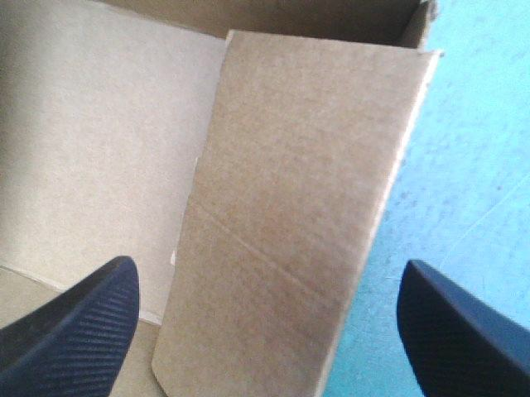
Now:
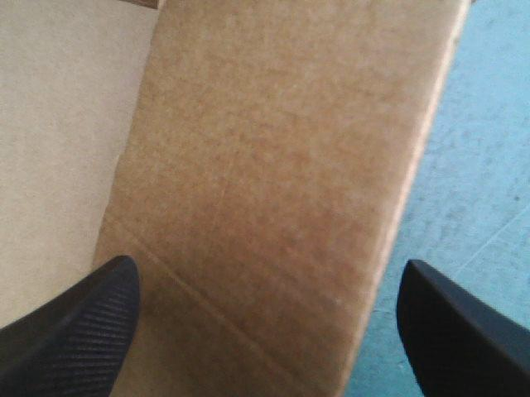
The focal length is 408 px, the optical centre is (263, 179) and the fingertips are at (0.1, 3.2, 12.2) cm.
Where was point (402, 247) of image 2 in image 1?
[408, 227]
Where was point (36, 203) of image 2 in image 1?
[120, 194]
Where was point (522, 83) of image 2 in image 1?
[502, 97]
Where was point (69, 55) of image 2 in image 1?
[143, 75]
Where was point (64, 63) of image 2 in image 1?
[139, 82]
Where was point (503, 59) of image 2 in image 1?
[488, 79]
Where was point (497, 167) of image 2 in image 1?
[483, 163]
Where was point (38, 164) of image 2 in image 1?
[122, 163]
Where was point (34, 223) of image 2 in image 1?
[119, 210]
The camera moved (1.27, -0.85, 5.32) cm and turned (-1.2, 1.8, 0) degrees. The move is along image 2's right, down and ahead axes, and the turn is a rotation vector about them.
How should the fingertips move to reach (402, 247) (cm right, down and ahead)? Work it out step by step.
In image 1: (408, 227)
Lens distortion: small
Corrected for the turn = (408, 227) rotated by (1.2, -1.8, 0) degrees = (393, 218)
Disparity in y = 218 - 247 = -29 px
Pixels from centre = 218 - 179 = 39 px
Depth = (focal length × move down - pixels from centre × move ahead) / disparity = (408 × (-0.85) - 39 × 5.32) / (-29) = (-346.8 - 207.48) / (-29) = -554.28 / (-29) = 19.1 cm
Right of the camera = (x - centre x) × depth / focal length = (402 - 263) × 19.1 / 408 = 6.5 cm
Down from the camera = (y - centre y) × depth / focal length = (247 - 179) × 19.1 / 408 = 3.2 cm
Offset = (right, down, depth) - fingertips = (6.5, 3.2, 19.1) - (0.1, 3.2, 12.2) = (6.4, 0.0, 6.9) cm
Is that point where the fingertips would close? no
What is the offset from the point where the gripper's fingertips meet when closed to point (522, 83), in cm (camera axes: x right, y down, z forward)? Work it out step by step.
In image 1: (502, 97)
Lens distortion: small
Corrected for the turn = (502, 97) rotated by (1.2, -1.8, 0) degrees = (486, 90)
Disparity in x = 486 - 522 = -36 px
Pixels from centre = 486 - 263 = 223 px
Depth = (focal length × move right - pixels from centre × move ahead) / disparity = (408 × 1.27 - 223 × 5.32) / (-36) = (518.16 - 1186.36) / (-36) = -668.2 / (-36) = 18.6 cm
Right of the camera ≈ 11.6 cm
Down from the camera ≈ -4.4 cm
Offset = (right, down, depth) - fingertips = (11.6, -4.4, 18.6) - (0.1, 3.2, 12.2) = (11.5, -7.6, 6.4) cm
Is that point where the fingertips would close? no
